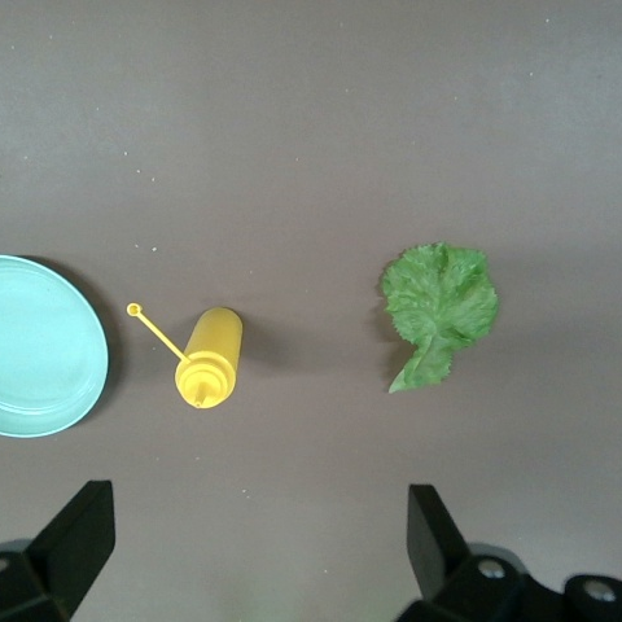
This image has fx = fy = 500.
### How far do I need to slide sideways to line up with the yellow bottle at (207, 368)? Round it.
left 6 cm

### Starting from the current fingertip position, how should the arm move in the gripper frame to reach the lettuce leaf? Round it.
right 16 cm, up 4 cm, forward 35 cm

### How far does the hand need to go straight ahead to be even with the yellow bottle at (207, 368)? Round it.
22 cm

